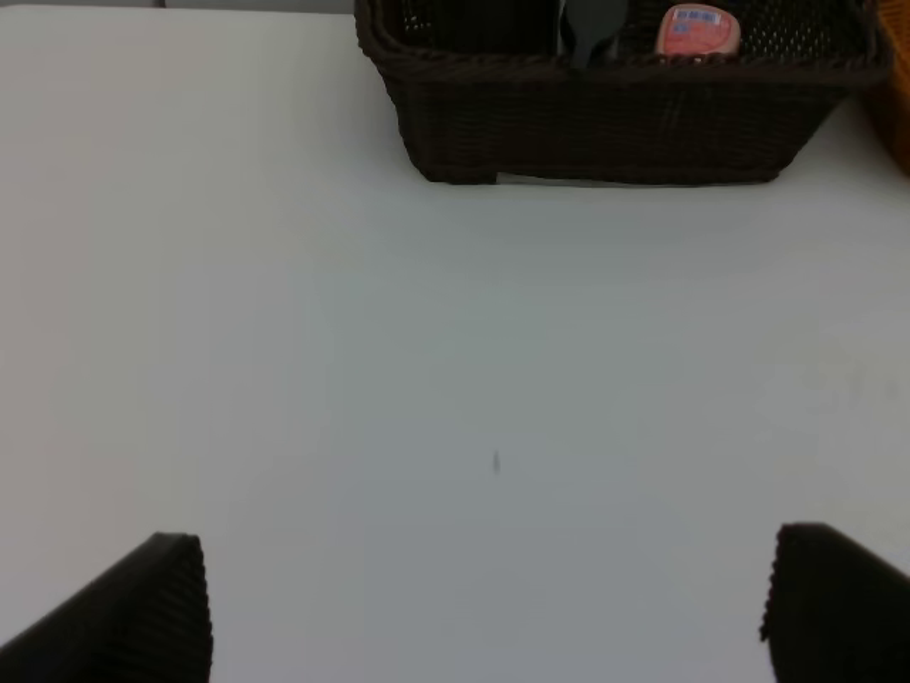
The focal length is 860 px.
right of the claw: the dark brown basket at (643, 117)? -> Yes.
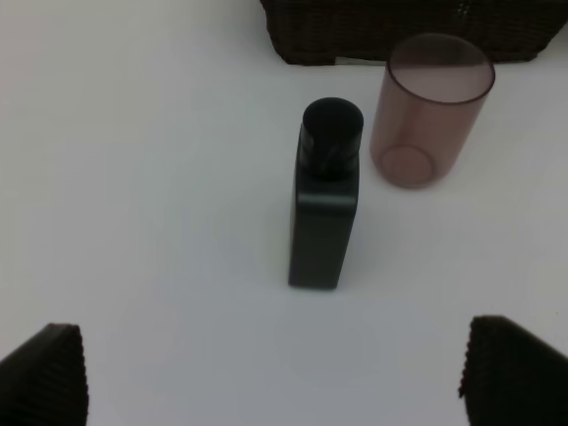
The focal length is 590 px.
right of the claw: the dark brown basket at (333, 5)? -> Yes.
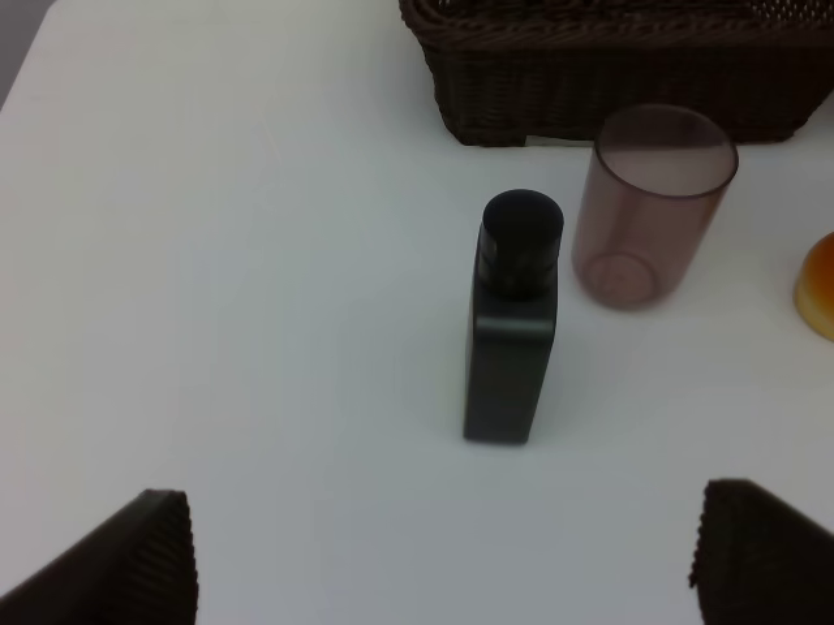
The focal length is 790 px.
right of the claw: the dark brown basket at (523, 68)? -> Yes.
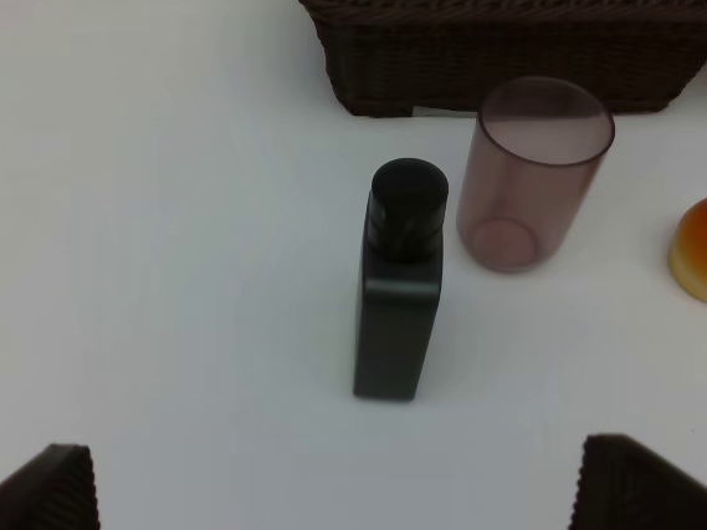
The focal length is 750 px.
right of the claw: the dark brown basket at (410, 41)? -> Yes.
